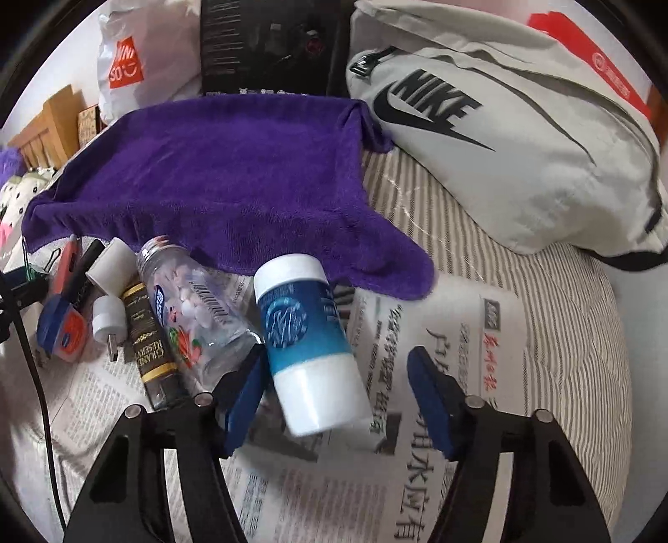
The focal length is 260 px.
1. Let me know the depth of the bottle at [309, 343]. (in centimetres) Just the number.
9.2
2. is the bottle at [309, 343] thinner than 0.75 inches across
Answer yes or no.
No
